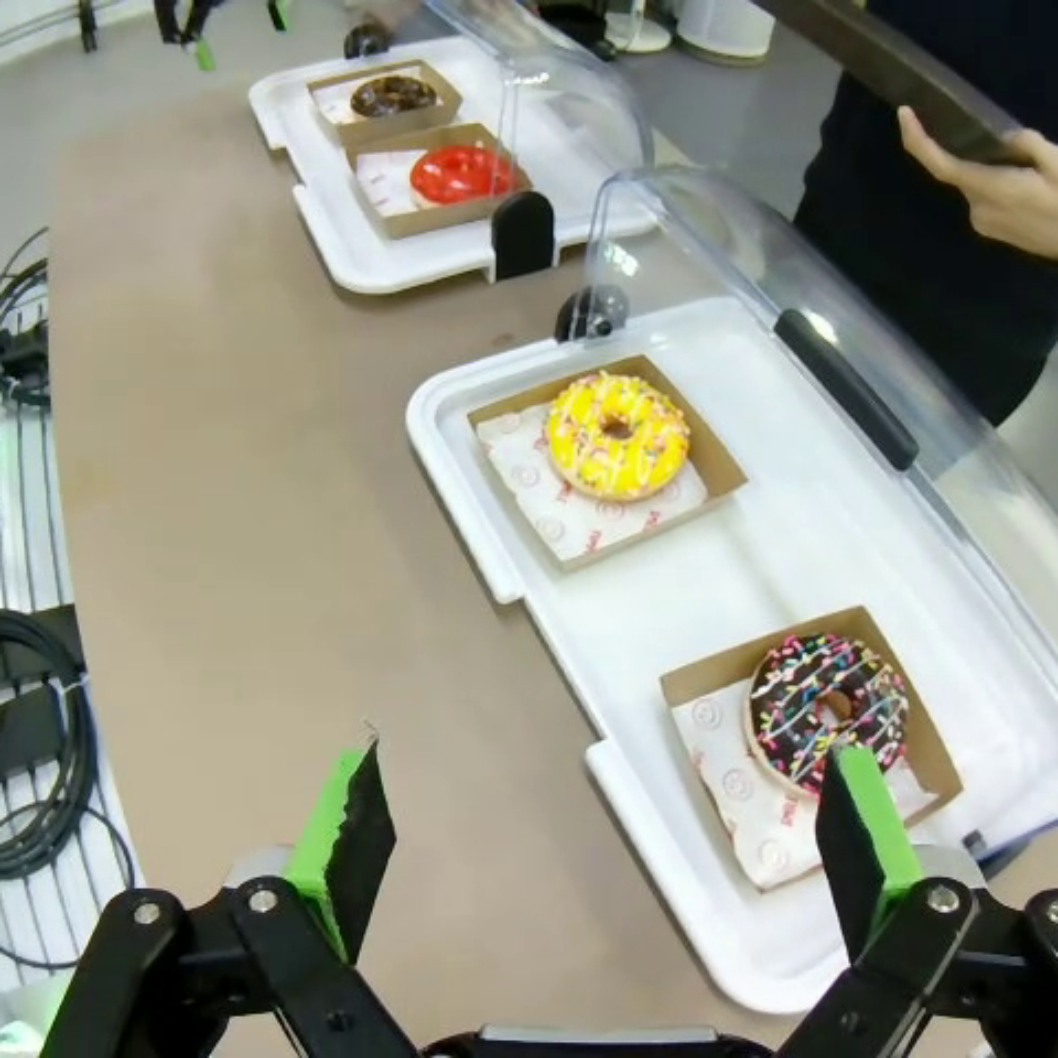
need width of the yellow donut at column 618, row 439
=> 95 mm or so.
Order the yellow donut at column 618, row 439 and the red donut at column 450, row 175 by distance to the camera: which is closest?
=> The closer one is the yellow donut.
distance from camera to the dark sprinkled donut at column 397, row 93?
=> Looks like 742 mm.
